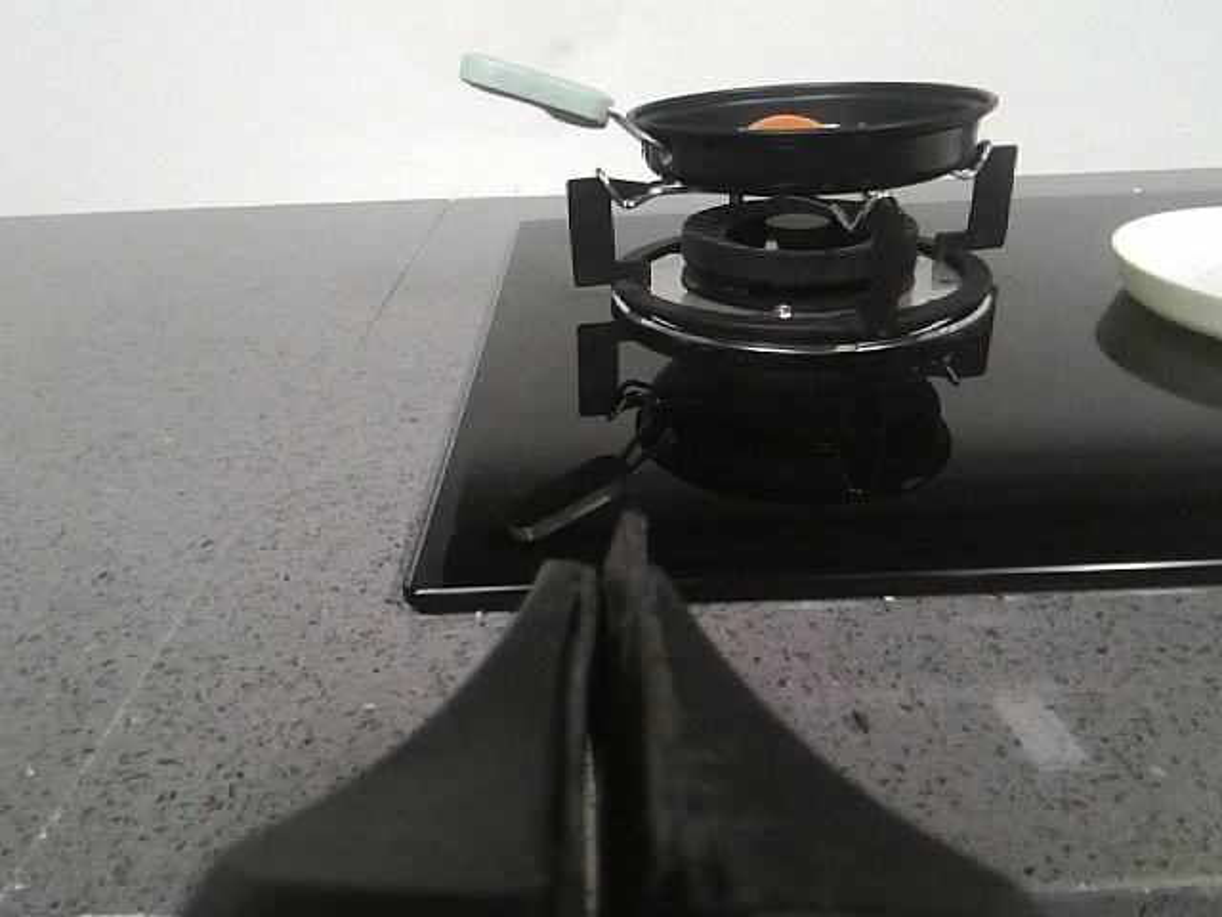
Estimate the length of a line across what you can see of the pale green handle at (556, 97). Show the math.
Physical size: about 6.3 cm
Edges: (460, 67), (610, 114)
Apparent size = sqrt((610 - 460)^2 + (114 - 67)^2) = 157 px
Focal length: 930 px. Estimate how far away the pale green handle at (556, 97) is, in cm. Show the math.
Distance = focal length * physical size / apparent size = 930 * 6.3 / 157 = 37.3 cm
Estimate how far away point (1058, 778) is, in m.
0.190
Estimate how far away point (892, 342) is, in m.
0.383
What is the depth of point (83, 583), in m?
0.266
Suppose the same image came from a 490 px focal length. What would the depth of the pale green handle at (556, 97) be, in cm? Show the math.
Distance = focal length * physical size / apparent size = 490 * 6.3 / 157 = 19.7 cm
